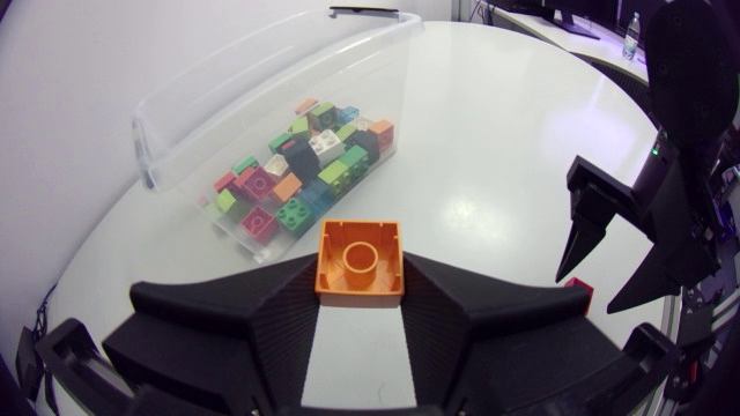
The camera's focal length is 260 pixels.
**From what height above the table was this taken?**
0.243 meters

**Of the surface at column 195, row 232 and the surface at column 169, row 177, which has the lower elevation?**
the surface at column 195, row 232

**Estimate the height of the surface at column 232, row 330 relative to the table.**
0.200 meters

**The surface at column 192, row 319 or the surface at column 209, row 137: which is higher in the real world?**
the surface at column 192, row 319

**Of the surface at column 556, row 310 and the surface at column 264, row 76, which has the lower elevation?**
the surface at column 264, row 76

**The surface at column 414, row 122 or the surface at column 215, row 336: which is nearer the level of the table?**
the surface at column 414, row 122

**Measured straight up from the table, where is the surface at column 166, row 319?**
0.202 meters

